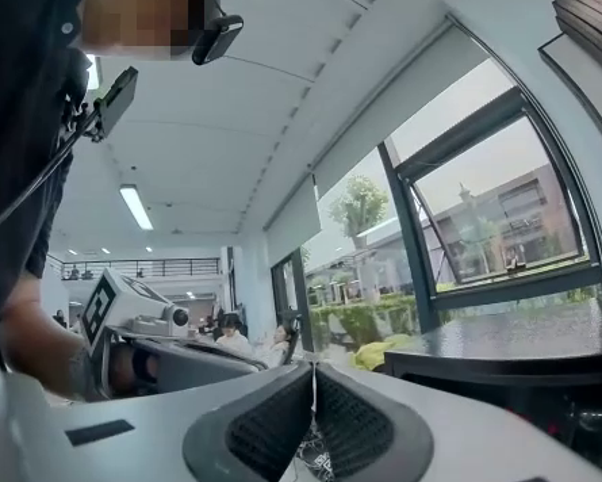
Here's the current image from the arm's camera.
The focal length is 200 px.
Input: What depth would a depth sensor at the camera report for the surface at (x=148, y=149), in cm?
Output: 180 cm
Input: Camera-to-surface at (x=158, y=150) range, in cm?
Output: 186 cm
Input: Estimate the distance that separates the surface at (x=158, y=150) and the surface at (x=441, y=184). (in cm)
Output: 252 cm
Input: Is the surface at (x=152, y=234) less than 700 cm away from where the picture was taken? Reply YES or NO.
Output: YES
